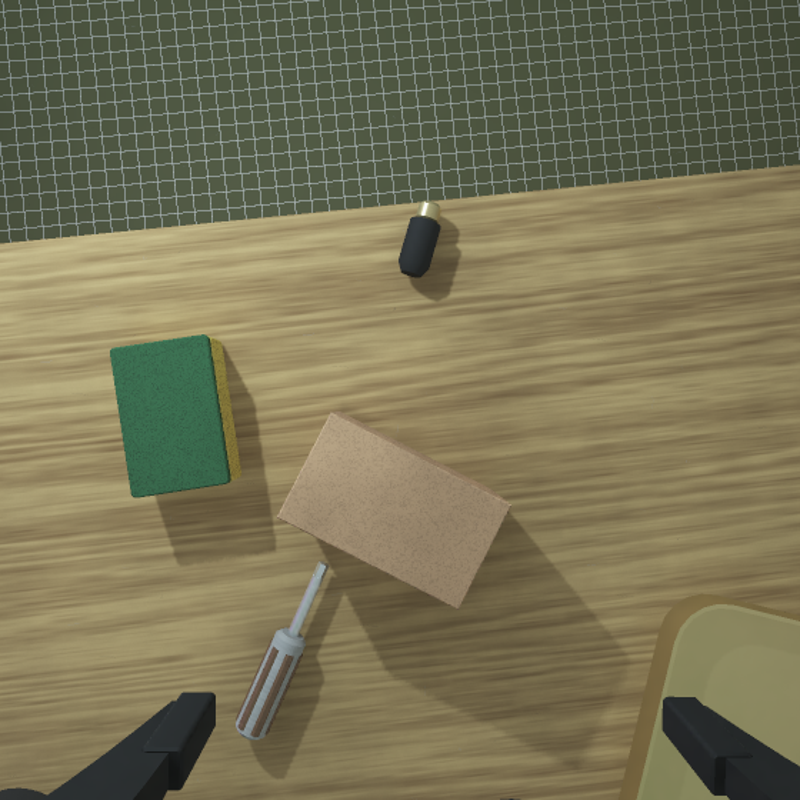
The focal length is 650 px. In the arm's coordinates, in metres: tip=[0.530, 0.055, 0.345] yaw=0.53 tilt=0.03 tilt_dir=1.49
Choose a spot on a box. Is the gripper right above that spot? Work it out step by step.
Box: pixel (395, 509)
Going straight down, the gripper lands at: (402, 513)
Error right in the image ≈ -0.005 m
Error up in the image ≈ 0.002 m
Image right, in the arm's axes = (cos(yaw), sin(yaw)) = (cos(0.53), sin(0.53)) = (0.863, 0.506)
Image up, in the arm's axes = (-sin(yaw), cos(yaw)) = (-0.506, 0.863)
Move = error right * image right + error up * image up = -0.005 * (0.863, 0.506) + 0.002 * (-0.506, 0.863) = (-0.005, -0.001) m
New position = tip + move = (0.530, 0.055) + (-0.005, -0.001) = (0.525, 0.054) m
Distance to move = sqrt((-0.005)^2 + (-0.001)^2) = 0.005 m
Lined up (within 0.02 m)? 0.005 < 0.02, so yes
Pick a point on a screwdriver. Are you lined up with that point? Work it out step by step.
Screwdriver: pixel (277, 669)
Going straight down, the gripper lands at: (402, 513)
Error right in the image ≈ -0.081 m
Error up in the image ≈ -0.114 m
Image right, in the arm's axes = (cos(yaw), sin(yaw)) = (cos(0.53), sin(0.53)) = (0.863, 0.506)
Image up, in the arm's axes = (-sin(yaw), cos(yaw)) = (-0.506, 0.863)
Move = error right * image right + error up * image up = -0.081 * (0.863, 0.506) + (-0.114) * (-0.506, 0.863) = (-0.012, -0.139) m
New position = tip + move = (0.530, 0.055) + (-0.012, -0.139) = (0.518, -0.084) m
Distance to move = sqrt((-0.012)^2 + (-0.139)^2) = 0.140 m
Lined up (within 0.02 m)? 0.140 >= 0.02, so no
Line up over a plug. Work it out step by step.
Plug: pixel (420, 240)
Going straight down, the gripper lands at: (402, 513)
Error right in the image ≈ 0.011 m
Error up in the image ≈ 0.175 m
Image right, in the arm's axes = (cos(yaw), sin(yaw)) = (cos(0.53), sin(0.53)) = (0.863, 0.506)
Image up, in the arm's axes = (-sin(yaw), cos(yaw)) = (-0.506, 0.863)
Move = error right * image right + error up * image up = 0.011 * (0.863, 0.506) + 0.175 * (-0.506, 0.863) = (-0.079, 0.157) m
New position = tip + move = (0.530, 0.055) + (-0.079, 0.157) = (0.451, 0.212) m
Distance to move = sqrt((-0.079)^2 + 0.157^2) = 0.176 m
Already lined up (within 0.02 m)? 0.176 >= 0.02, so no
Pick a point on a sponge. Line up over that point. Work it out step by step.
Sponge: pixel (175, 415)
Going straight down, the gripper lands at: (402, 513)
Error right in the image ≈ -0.147 m
Error up in the image ≈ 0.056 m
Image right, in the arm's axes = (cos(yaw), sin(yaw)) = (cos(0.53), sin(0.53)) = (0.863, 0.506)
Image up, in the arm's axes = (-sin(yaw), cos(yaw)) = (-0.506, 0.863)
Move = error right * image right + error up * image up = -0.147 * (0.863, 0.506) + 0.056 * (-0.506, 0.863) = (-0.155, -0.026) m
New position = tip + move = (0.530, 0.055) + (-0.155, -0.026) = (0.375, 0.029) m
Distance to move = sqrt((-0.155)^2 + (-0.026)^2) = 0.157 m
Already lined up (within 0.02 m)? 0.157 >= 0.02, so no
